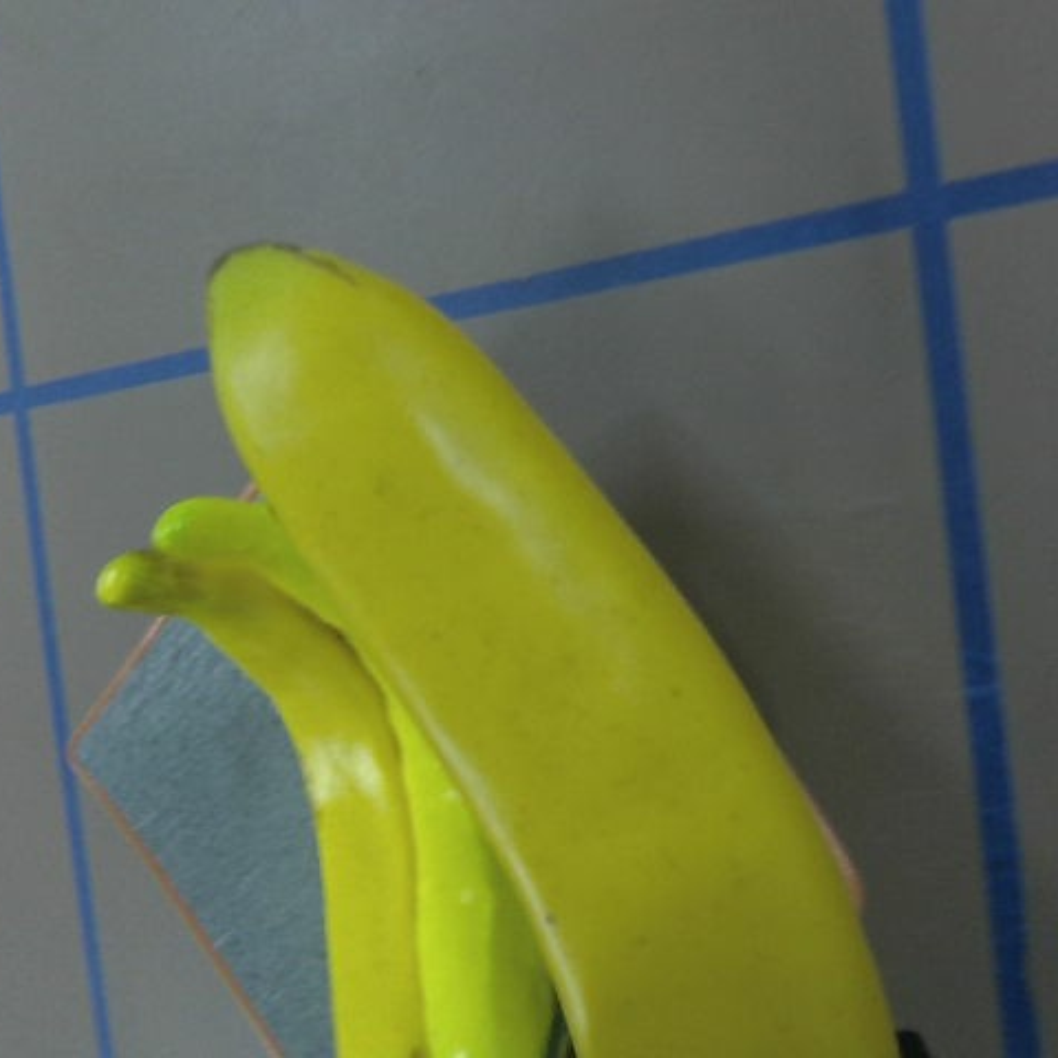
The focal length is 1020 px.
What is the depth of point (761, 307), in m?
0.310
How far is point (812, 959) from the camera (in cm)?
12.1
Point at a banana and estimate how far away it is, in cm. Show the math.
Position in the image: (640, 805)
Edges: (425, 733), (676, 590)
Apparent size = sqrt((676 - 425)**2 + (733 - 590)**2) = 289 px
Real size ~ 3.7 cm
Depth = focal length * real size / apparent size = 1020 * 3.7 / 289 = 13.1 cm
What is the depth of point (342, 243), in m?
0.375
